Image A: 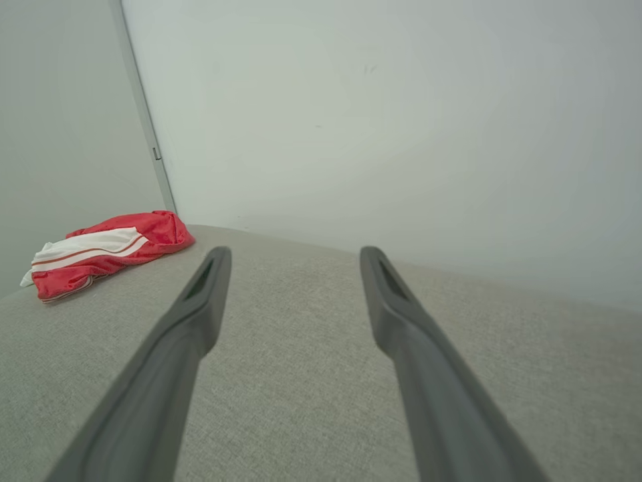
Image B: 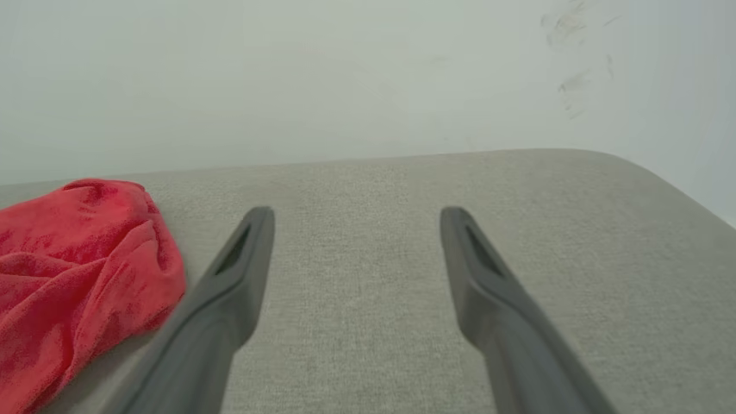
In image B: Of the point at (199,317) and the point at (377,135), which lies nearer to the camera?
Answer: the point at (199,317)
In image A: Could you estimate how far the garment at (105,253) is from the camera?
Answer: 436 millimetres
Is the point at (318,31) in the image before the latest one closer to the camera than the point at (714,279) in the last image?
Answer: no
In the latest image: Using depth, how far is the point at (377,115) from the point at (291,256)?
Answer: 396 millimetres
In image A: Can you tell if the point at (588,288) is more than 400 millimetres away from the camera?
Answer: yes
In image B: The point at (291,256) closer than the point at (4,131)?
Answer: yes
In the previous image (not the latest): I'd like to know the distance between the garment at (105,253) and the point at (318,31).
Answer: 511 millimetres
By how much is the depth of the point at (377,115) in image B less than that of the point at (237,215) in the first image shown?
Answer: 212 millimetres
